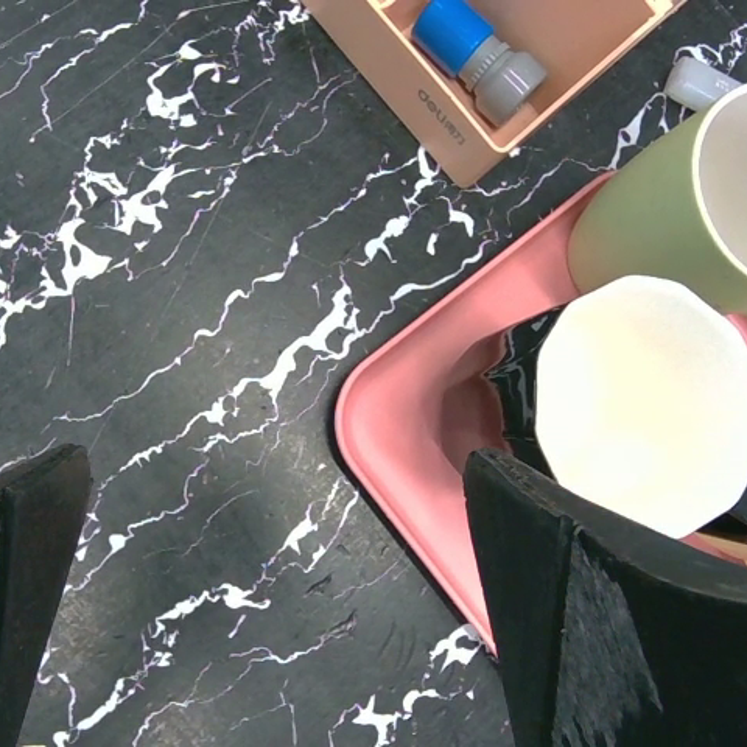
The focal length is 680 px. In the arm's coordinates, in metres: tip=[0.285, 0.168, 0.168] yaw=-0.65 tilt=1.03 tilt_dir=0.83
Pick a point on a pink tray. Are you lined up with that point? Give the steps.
Pink tray: pixel (419, 416)
Where the gripper would land if it went straight down: (231, 471)
Offset right in the image ≈ 0.086 m
Offset up in the image ≈ 0.025 m
Image right, in the arm's axes = (cos(yaw), sin(yaw)) = (cos(-0.65), sin(-0.65)) = (0.796, -0.605)
Image up, in the arm's axes = (-sin(yaw), cos(yaw)) = (0.605, 0.796)
Move = offset right · image right + offset up · image up = 0.086 · (0.796, -0.605) + 0.025 · (0.605, 0.796) = (0.084, -0.032) m
Goal = tip + move = (0.285, 0.168) + (0.084, -0.032) = (0.369, 0.136) m
Length of the move = √(0.084² + (-0.032)²) = 0.090 m
Lined up (within 0.02 m)? 0.090 ≥ 0.02, so no
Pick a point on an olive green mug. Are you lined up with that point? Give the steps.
Olive green mug: pixel (739, 210)
Where the gripper would land if it went straight down: (231, 471)
Offset right in the image ≈ 0.202 m
Offset up in the image ≈ 0.105 m
Image right, in the arm's axes = (cos(yaw), sin(yaw)) = (cos(-0.65), sin(-0.65)) = (0.796, -0.605)
Image up, in the arm's axes = (-sin(yaw), cos(yaw)) = (0.605, 0.796)
Move = offset right · image right + offset up · image up = 0.202 · (0.796, -0.605) + 0.105 · (0.605, 0.796) = (0.224, -0.039) m
Goal = tip + move = (0.285, 0.168) + (0.224, -0.039) = (0.509, 0.129) m
Length of the move = √(0.224² + (-0.039)²) = 0.227 m
Lined up (within 0.02 m)? 0.227 ≥ 0.02, so no
